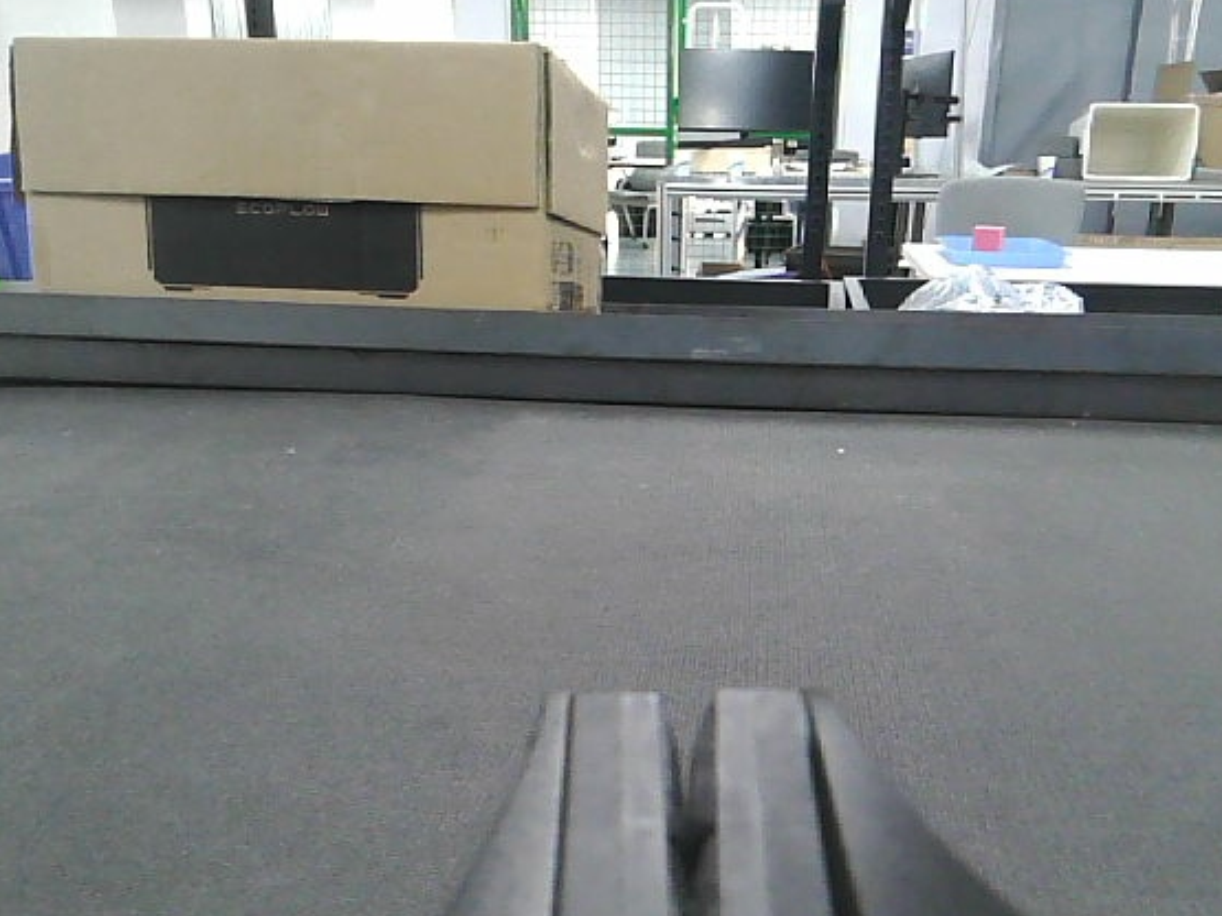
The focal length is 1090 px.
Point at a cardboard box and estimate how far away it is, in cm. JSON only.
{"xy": [276, 170], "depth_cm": 92.1}
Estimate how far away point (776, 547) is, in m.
0.628
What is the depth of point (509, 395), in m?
0.940
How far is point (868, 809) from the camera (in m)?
0.094
